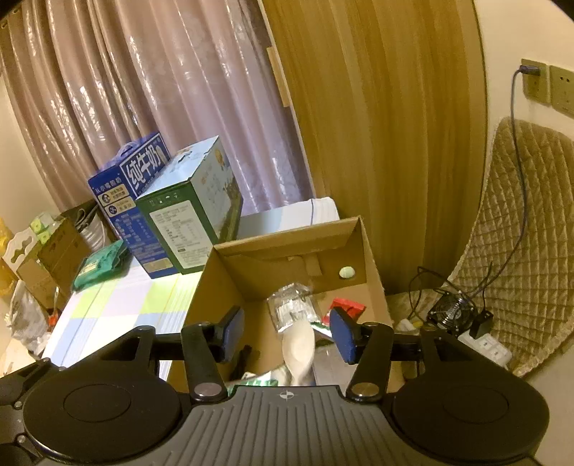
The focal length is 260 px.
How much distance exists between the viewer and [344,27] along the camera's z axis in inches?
15.57

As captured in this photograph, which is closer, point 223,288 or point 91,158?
point 223,288

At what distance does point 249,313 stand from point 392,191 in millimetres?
465

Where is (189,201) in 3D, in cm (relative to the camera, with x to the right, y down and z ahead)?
(-16.8, -8.2, 44.7)

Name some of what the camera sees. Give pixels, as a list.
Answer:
- white spoon (297,346)
- cardboard box (372,286)

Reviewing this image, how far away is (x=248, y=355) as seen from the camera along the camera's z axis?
36.0 cm

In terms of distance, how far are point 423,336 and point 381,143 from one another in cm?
57.8

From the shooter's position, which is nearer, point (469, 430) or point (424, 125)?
point (469, 430)

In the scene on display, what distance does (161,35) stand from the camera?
37.22 inches

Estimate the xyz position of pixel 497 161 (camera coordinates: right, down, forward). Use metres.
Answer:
(0.478, -0.194, 0.442)

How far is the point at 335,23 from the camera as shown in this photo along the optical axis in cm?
39.2

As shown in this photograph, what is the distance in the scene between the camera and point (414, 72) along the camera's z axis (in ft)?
1.471

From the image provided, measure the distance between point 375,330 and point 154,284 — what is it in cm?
58.4

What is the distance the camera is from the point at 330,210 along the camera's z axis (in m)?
0.595

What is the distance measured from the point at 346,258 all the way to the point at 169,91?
4.408 feet

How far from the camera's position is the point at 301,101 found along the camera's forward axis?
1.653 ft

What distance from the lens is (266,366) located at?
350 mm

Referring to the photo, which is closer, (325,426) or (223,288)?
(325,426)
